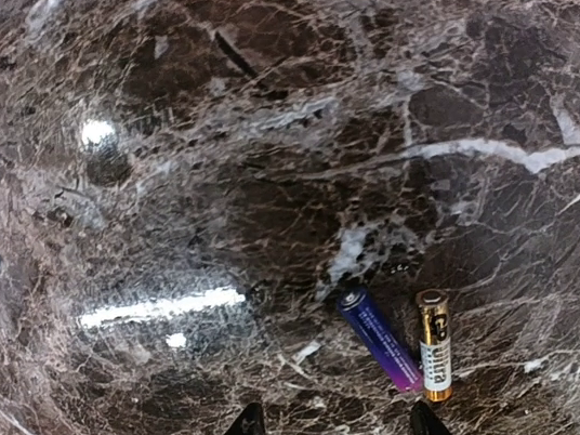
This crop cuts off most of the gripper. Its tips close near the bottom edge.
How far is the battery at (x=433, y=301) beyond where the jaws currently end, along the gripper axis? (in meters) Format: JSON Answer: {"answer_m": 0.03}
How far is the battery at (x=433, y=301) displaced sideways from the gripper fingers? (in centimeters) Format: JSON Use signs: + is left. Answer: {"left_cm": -3}
